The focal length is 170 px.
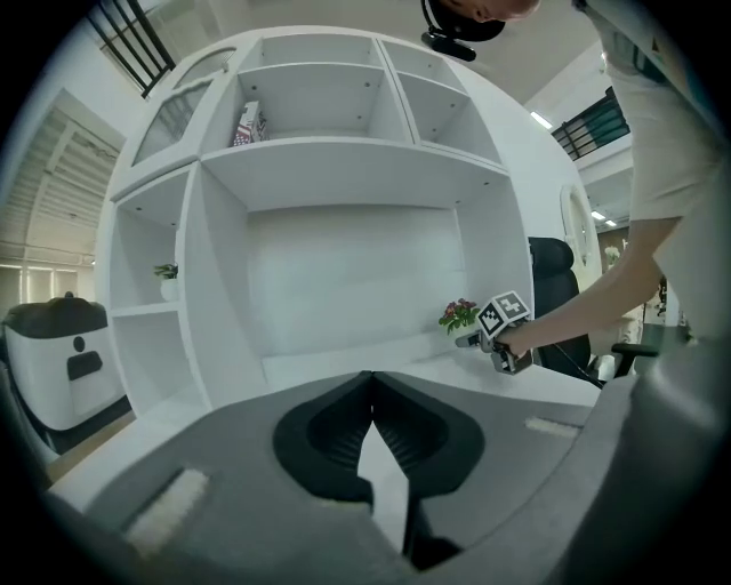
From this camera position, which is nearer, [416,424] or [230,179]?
[416,424]

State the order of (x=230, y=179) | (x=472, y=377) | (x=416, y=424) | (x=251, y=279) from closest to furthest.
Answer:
(x=416, y=424) < (x=230, y=179) < (x=472, y=377) < (x=251, y=279)

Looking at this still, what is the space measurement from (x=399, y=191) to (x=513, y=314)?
1.313ft

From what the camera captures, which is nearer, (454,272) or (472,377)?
(472,377)

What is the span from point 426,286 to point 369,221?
28.5 cm

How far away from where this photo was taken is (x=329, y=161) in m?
0.285

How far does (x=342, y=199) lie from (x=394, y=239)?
20.6cm

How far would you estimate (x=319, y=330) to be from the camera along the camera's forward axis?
512 mm

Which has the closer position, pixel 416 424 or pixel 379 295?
pixel 416 424

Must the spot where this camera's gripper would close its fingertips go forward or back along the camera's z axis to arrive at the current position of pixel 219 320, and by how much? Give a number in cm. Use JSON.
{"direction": "forward", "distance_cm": 16.0}

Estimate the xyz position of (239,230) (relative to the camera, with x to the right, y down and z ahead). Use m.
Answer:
(-0.322, -0.152, 0.364)

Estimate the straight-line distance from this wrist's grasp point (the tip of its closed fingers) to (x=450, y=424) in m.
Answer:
0.065

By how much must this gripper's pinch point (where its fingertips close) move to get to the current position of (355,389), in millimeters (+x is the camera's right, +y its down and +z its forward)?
(-14, -1, -25)

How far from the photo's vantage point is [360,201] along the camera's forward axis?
471 mm

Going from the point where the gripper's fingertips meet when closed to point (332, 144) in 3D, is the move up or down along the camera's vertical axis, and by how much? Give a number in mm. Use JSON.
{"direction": "up", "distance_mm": 303}

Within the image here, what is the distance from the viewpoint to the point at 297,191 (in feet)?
1.222

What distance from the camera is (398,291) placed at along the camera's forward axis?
548 millimetres

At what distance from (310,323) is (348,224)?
0.332 m

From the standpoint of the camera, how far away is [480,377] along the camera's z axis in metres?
0.363

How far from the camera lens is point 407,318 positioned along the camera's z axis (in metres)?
0.553

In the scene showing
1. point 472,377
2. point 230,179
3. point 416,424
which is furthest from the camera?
point 472,377

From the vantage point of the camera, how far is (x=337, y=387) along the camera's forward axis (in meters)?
0.083

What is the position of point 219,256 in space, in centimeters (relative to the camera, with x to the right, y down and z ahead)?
(-29.6, -6.8, 28.2)

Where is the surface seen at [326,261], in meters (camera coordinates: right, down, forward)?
(-0.125, -0.090, 0.513)

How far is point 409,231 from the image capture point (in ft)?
1.809

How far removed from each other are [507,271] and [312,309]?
22.58 inches

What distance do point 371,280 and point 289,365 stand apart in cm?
35.6
